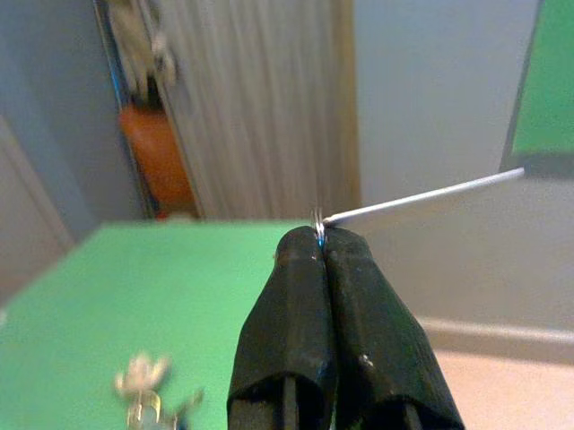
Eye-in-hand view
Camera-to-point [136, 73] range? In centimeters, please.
~113.1 centimetres
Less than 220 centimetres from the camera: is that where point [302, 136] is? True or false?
True
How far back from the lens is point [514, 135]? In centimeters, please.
~66.6 centimetres
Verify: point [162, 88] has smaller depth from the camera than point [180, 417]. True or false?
False
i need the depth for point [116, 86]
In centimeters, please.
~111.1 centimetres
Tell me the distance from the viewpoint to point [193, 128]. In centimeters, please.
~98.6 centimetres
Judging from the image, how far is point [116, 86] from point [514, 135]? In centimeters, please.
~106.6 centimetres
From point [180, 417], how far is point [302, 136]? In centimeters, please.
~74.5 centimetres
